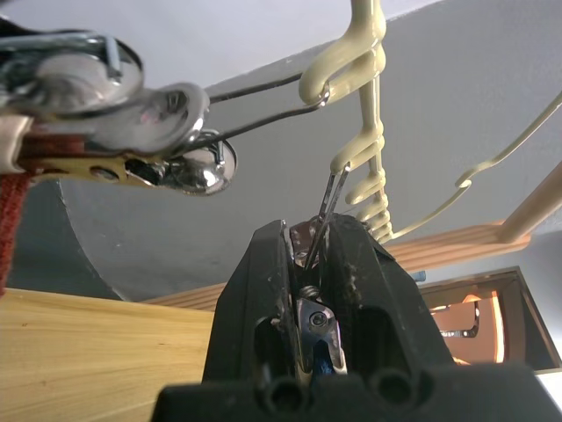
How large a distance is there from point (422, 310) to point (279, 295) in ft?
0.09

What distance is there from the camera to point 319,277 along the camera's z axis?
89 mm

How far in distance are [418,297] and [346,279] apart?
0.01m

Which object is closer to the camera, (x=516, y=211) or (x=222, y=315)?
(x=222, y=315)

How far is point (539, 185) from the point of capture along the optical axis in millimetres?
350

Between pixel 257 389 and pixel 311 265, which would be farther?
pixel 311 265

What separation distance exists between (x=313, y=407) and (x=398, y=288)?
0.03 meters

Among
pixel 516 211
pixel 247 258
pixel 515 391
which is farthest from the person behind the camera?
pixel 516 211

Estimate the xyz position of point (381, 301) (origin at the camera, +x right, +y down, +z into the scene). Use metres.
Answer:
(0.019, 0.017, 0.064)

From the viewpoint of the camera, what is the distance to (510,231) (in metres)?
0.41

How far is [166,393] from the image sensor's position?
1.97 inches

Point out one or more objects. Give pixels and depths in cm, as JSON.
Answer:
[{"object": "metal clip", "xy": [317, 320], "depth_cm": 8.3}]

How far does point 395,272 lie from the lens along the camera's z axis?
75 millimetres

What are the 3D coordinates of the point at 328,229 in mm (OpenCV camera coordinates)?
(12, 5, 89)

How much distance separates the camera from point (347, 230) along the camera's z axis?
86 mm

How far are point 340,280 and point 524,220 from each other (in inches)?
15.88

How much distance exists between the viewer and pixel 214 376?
60mm

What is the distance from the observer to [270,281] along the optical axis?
2.82 inches
